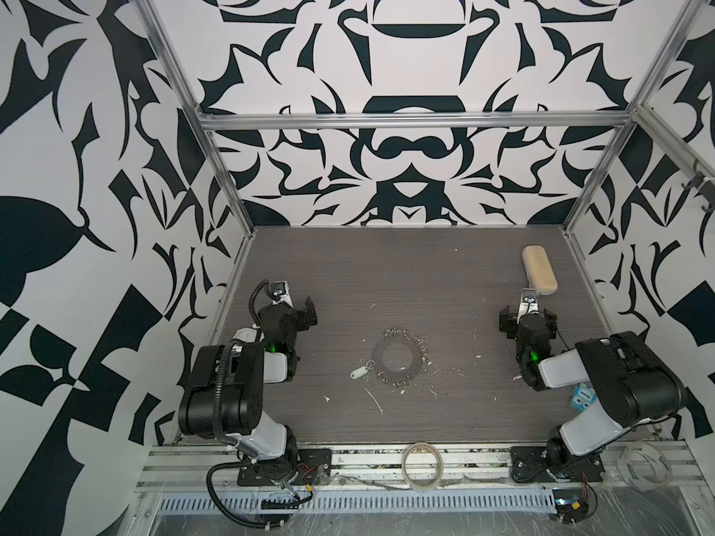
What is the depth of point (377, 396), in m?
0.856
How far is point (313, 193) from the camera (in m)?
1.149
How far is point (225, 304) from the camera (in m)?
1.083
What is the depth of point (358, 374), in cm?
88.8
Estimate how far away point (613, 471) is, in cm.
74.9
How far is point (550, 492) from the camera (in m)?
0.729
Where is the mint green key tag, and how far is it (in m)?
(356, 373), 0.892 m
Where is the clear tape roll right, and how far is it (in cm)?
(626, 474), 72.9 cm
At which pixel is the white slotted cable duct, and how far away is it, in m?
(309, 501), 0.716 m
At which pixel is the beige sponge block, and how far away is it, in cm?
(541, 276), 105.9 cm
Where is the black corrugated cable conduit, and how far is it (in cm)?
(218, 383), 43.1 cm
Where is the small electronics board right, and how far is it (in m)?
(569, 500), 0.737 m
